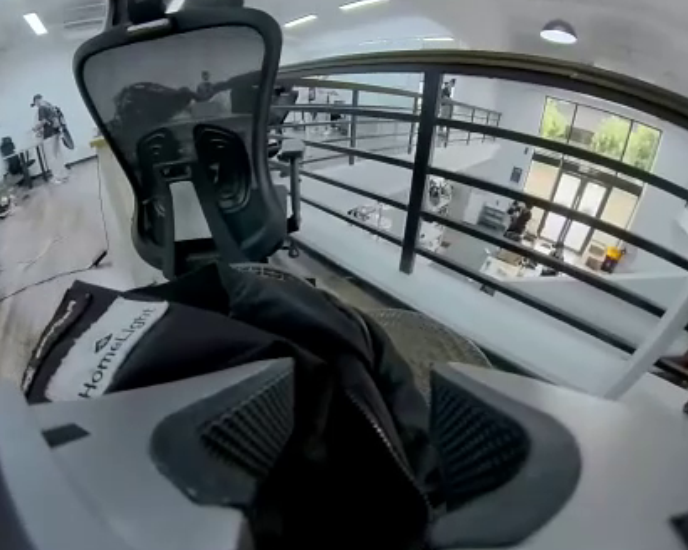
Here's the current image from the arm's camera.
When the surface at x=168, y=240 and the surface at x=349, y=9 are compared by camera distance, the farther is the surface at x=349, y=9.
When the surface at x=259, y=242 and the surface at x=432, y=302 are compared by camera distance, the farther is the surface at x=432, y=302.
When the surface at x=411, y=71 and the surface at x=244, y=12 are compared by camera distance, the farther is the surface at x=411, y=71.
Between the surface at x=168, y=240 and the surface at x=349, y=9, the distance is 618.2 cm.
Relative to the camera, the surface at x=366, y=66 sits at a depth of 77.1 cm.
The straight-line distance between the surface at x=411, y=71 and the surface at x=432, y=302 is 88.4 cm.
